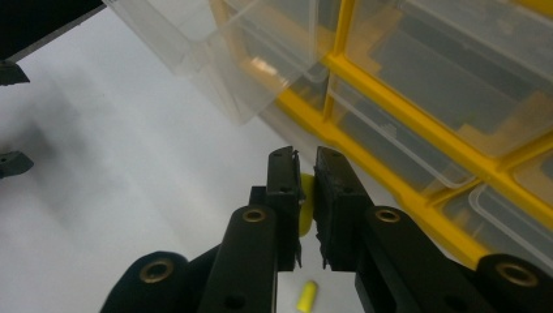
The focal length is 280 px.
Input: Estimate the camera's range to the spot at (494, 28).
Output: roughly 10.5 cm
Input: depth of the spot at (17, 146) relative to the open drawer at (215, 61), how much more
Output: roughly 20.9 cm
Input: What distance is the spot at (121, 230) from the camera at?
Output: roughly 28.5 cm
Input: Is the spot at (424, 288) nearer the camera than the spot at (359, 202) is? (Y/N)
Output: Y
Input: distance the spot at (494, 28) and the open drawer at (215, 61)
Output: roughly 10.9 cm
Input: What distance separates the spot at (397, 241) from the camera?
Output: roughly 6.1 cm
